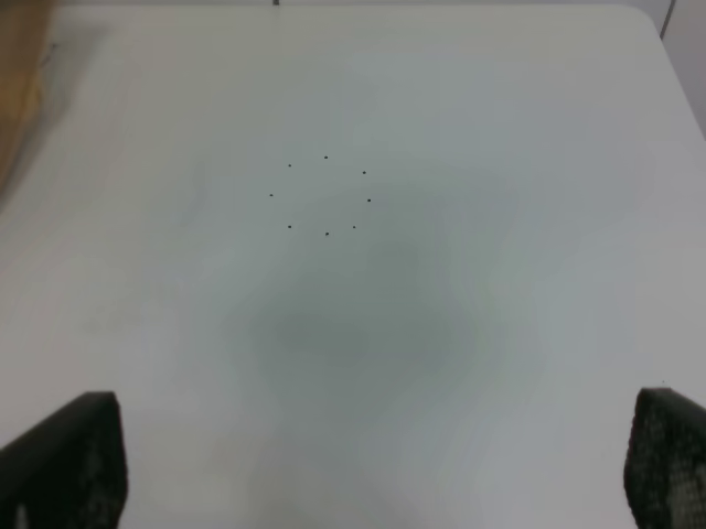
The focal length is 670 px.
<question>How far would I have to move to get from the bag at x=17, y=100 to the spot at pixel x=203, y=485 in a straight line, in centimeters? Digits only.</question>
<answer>35.0</answer>
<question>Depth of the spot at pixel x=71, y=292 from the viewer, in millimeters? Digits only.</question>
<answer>455</answer>
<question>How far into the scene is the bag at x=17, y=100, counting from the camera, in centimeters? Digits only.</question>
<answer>53.4</answer>
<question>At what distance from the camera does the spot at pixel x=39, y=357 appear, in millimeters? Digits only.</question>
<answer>422</answer>
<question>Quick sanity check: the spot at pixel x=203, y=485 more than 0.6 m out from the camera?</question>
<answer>No</answer>
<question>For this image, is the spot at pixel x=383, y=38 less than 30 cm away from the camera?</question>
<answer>No</answer>
